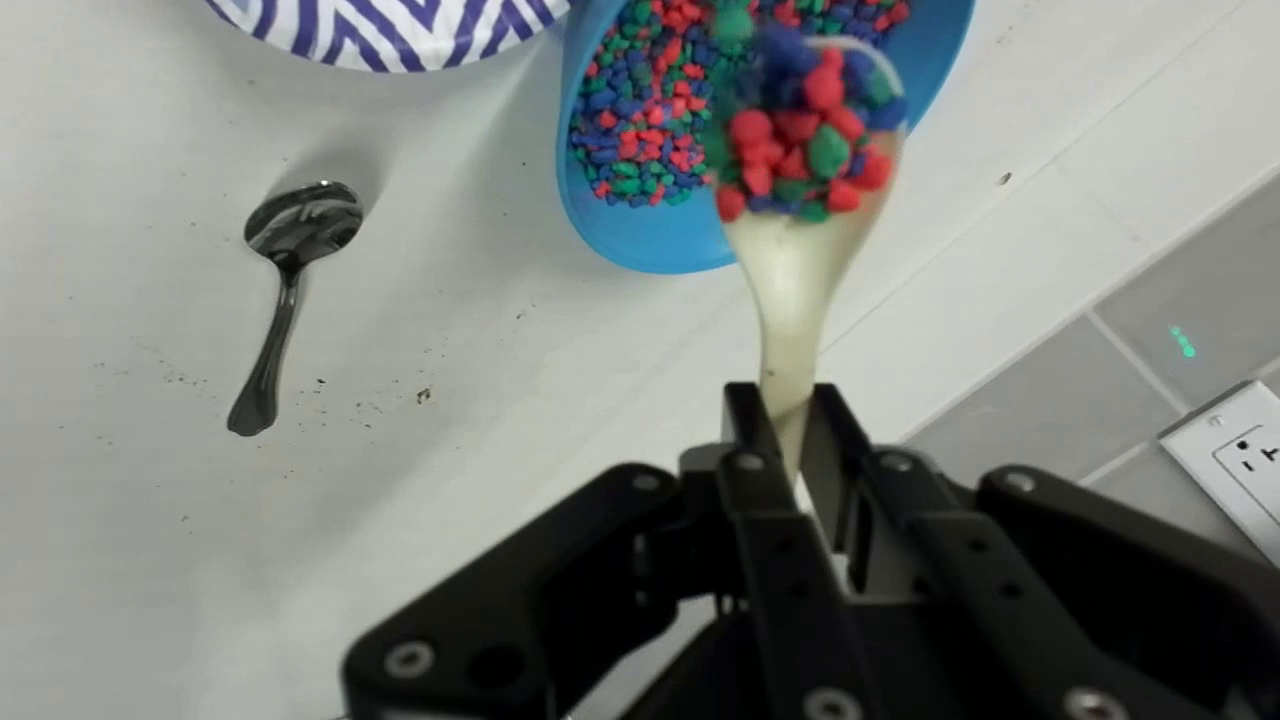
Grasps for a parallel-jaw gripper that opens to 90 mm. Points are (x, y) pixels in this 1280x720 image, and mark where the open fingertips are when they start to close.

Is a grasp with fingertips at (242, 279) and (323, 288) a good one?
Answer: Yes

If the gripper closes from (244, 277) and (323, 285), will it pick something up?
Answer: Yes

